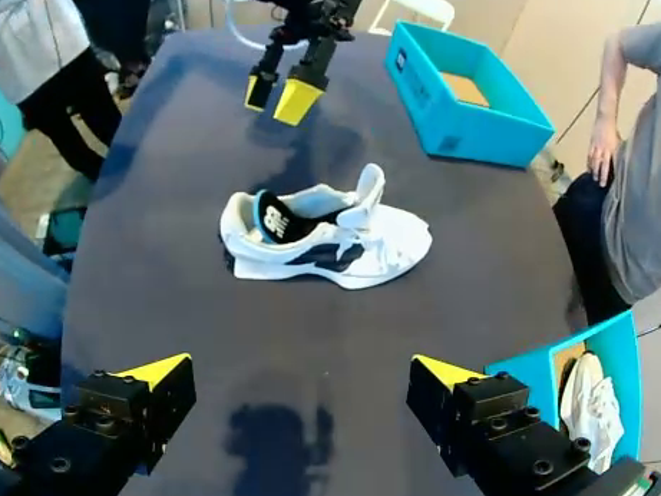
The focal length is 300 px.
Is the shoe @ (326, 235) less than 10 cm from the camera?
no
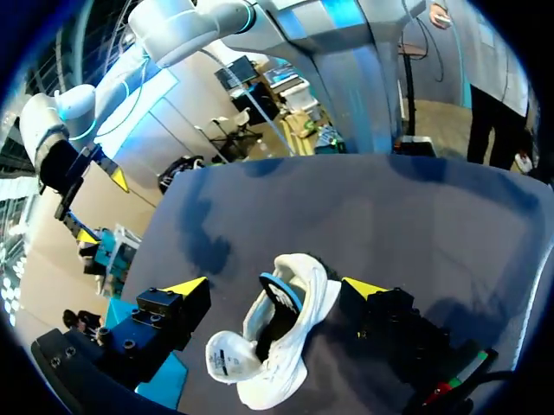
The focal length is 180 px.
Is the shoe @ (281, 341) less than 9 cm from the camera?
no
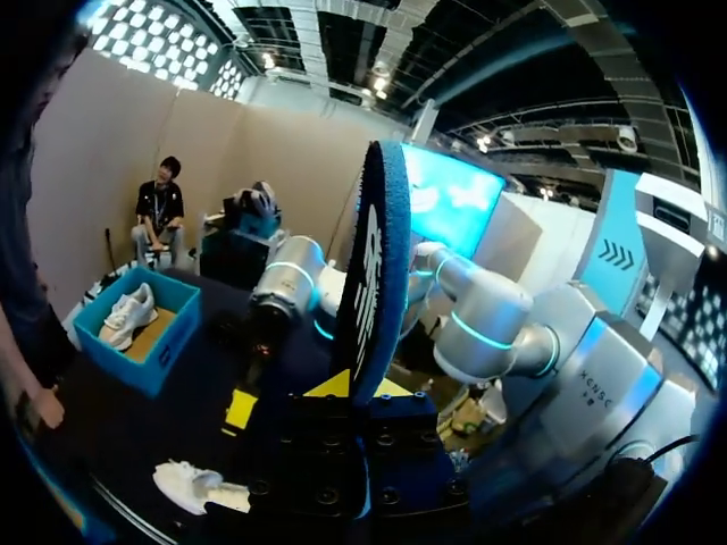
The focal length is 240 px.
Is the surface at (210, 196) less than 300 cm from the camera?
yes
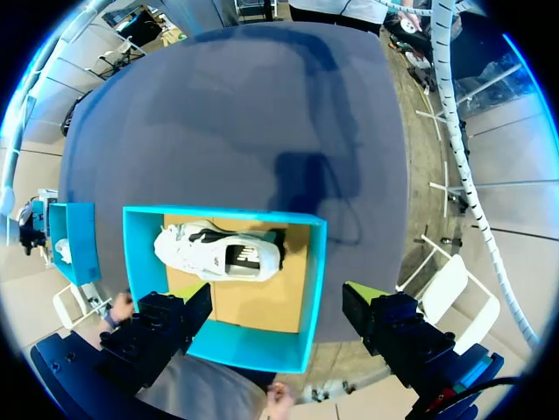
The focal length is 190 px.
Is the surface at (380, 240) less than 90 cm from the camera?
yes
